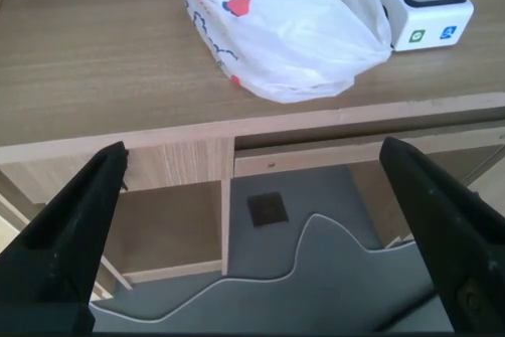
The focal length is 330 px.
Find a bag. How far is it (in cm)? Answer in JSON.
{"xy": [296, 31], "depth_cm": 31.5}
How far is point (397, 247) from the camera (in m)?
1.016
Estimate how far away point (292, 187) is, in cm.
113.6
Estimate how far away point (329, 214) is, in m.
1.082
